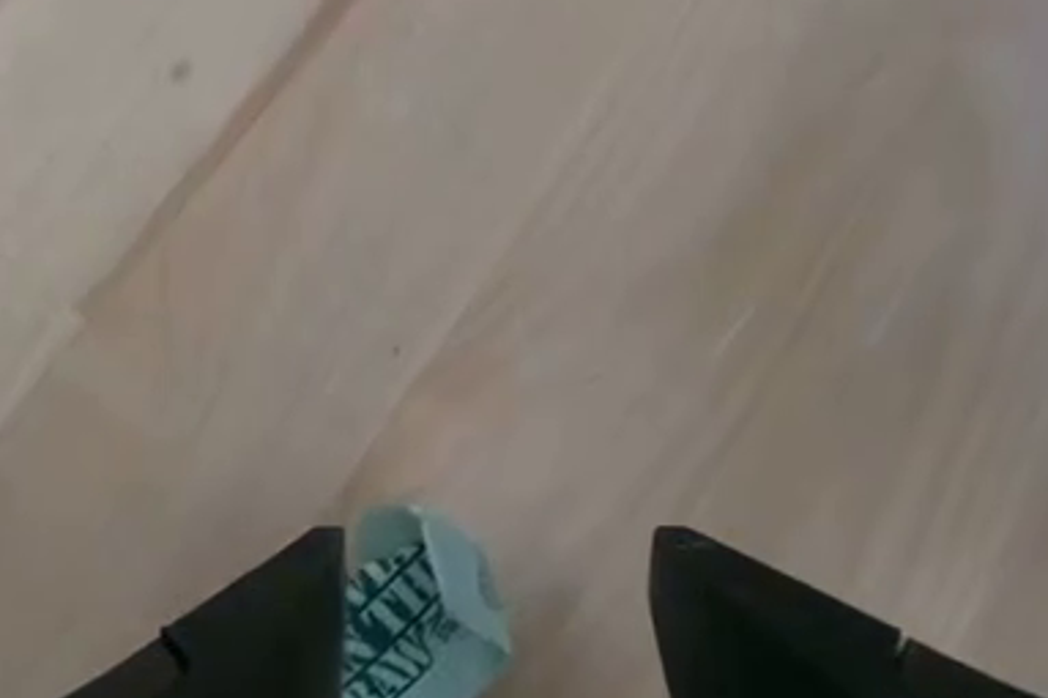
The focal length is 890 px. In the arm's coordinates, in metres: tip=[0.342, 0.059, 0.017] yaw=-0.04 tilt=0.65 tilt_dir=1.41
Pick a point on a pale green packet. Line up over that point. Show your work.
Pale green packet: pixel (411, 630)
Spot straight below the gripper: (471, 579)
Gap right in the picture: about -0.009 m
Gap up in the picture: about -0.006 m
Picture right, in the arm's axes = (cos(yaw), sin(yaw)) = (cos(-0.04), sin(-0.04)) = (0.999, -0.040)
Picture up, in the arm's axes = (-sin(yaw), cos(yaw)) = (0.040, 0.999)
Move = gap right * picture right + gap up * picture up = -0.009 * (0.999, -0.040) + (-0.006) * (0.040, 0.999) = (-0.009, -0.006) m
Goal = tip + move = (0.342, 0.059) + (-0.009, -0.006) = (0.333, 0.053) m
Distance to move = sqrt((-0.009)^2 + (-0.006)^2) = 0.011 m
Already lined up (within 0.02 m)? 0.011 < 0.02, so yes
